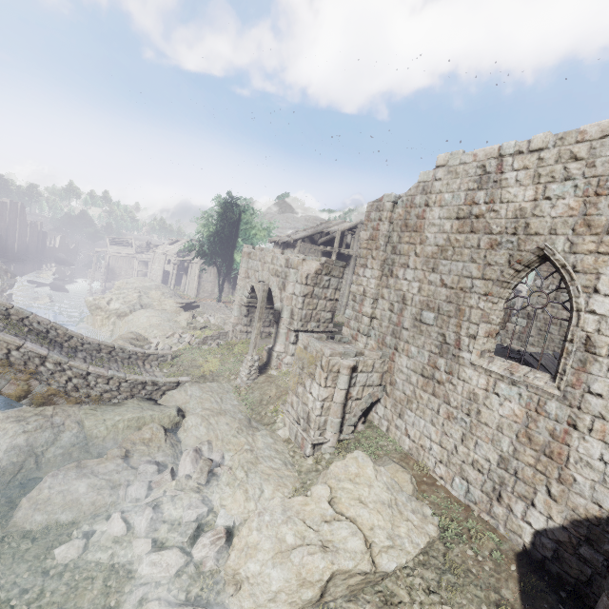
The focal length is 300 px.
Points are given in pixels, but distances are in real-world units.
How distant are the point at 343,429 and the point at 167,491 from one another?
18.5ft

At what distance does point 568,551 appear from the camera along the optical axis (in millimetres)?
6391

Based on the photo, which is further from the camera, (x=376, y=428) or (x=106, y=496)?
(x=376, y=428)

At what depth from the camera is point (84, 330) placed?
24.0 metres

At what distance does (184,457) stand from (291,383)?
4225 millimetres

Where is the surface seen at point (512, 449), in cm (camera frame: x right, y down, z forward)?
(510, 356, 746)

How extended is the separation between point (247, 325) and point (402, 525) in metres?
15.4

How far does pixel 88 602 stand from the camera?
625 cm

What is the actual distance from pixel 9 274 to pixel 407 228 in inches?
2125

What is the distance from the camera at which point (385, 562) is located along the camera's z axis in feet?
19.4

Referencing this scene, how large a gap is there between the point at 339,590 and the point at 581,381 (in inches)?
260

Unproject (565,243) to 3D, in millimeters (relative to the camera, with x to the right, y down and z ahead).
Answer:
(5968, -1402, 6957)

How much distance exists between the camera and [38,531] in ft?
25.3

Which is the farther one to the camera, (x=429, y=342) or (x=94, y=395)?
(x=94, y=395)

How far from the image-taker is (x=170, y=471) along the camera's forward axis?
904cm

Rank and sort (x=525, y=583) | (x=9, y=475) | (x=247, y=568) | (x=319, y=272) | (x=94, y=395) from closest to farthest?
(x=247, y=568), (x=525, y=583), (x=9, y=475), (x=94, y=395), (x=319, y=272)

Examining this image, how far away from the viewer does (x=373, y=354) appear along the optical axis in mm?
10633

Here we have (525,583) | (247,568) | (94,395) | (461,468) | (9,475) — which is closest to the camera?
(247,568)

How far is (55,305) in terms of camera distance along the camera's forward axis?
36.3 metres

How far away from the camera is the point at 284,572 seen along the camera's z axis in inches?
225

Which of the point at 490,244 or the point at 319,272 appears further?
the point at 319,272

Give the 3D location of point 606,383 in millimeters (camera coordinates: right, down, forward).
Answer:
(6155, 1599, 6203)

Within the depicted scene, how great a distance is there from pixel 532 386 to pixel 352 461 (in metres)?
4.66
